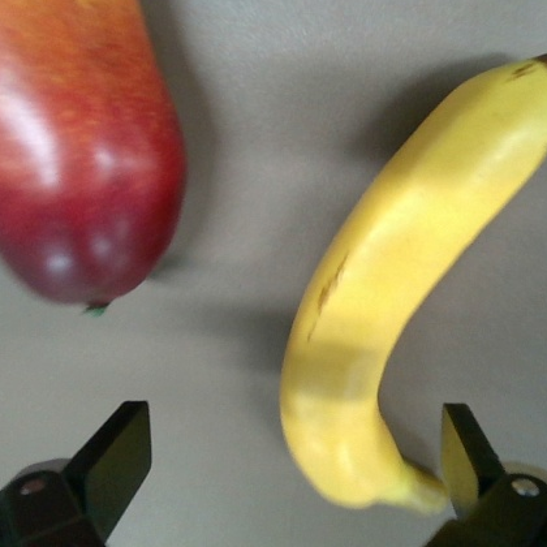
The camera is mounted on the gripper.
With pixel x growing to the right, is the x of the banana minus the x of the mango positive or negative? positive
In this photo, which edge of the banana faces toward the mango: left or right? left
Taking the top-left corner as the origin, which would have the maximum y pixel coordinate, the mango or the banana? the banana
